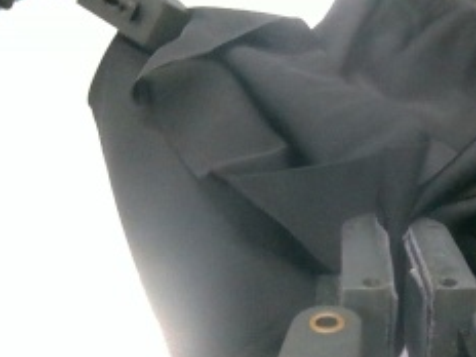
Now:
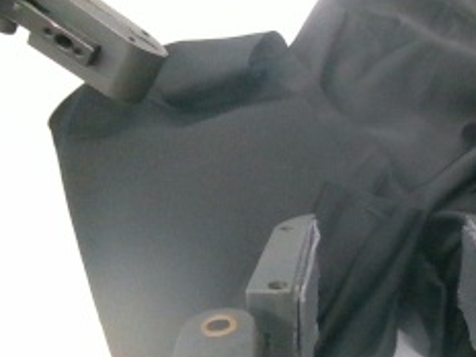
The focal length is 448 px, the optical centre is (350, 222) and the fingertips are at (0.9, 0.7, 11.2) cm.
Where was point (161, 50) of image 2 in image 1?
[185, 9]
